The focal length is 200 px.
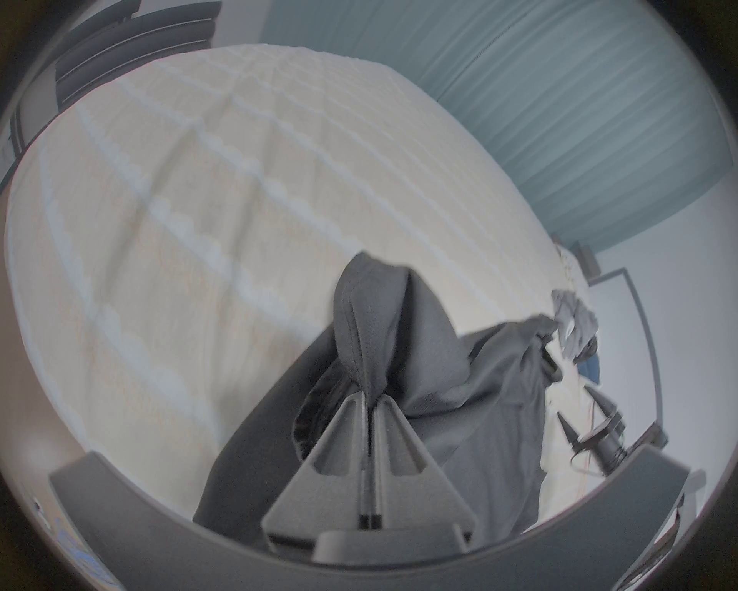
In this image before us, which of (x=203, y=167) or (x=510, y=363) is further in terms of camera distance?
(x=510, y=363)

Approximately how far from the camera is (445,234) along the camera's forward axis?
0.24 metres

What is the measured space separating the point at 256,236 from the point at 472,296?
23.3cm

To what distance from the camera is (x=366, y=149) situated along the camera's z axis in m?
0.22

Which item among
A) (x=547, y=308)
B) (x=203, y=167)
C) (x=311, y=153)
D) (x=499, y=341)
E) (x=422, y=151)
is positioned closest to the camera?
(x=203, y=167)

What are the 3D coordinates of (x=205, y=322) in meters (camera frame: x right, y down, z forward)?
(-0.091, 0.015, 0.092)

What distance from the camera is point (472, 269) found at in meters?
0.25

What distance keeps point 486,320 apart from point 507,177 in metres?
1.04

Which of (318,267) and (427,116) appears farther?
(427,116)

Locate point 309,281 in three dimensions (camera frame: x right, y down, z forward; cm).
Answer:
(-3.9, -1.0, 13.2)

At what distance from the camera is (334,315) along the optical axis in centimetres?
12.8

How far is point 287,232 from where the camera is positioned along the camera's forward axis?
13.4 cm

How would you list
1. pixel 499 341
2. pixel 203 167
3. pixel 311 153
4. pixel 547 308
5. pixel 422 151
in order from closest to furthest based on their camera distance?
pixel 203 167 < pixel 311 153 < pixel 499 341 < pixel 422 151 < pixel 547 308

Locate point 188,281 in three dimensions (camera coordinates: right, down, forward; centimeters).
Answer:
(-10.6, -0.8, 9.2)

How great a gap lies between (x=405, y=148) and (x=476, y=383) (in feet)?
1.12

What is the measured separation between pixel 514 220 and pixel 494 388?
0.55 meters

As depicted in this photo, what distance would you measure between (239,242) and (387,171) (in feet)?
0.63

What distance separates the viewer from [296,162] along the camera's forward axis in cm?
15.7

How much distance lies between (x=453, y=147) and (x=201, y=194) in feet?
1.94

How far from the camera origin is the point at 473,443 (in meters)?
0.15

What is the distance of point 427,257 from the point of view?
20.3 cm

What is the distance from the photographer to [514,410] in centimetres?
21.1
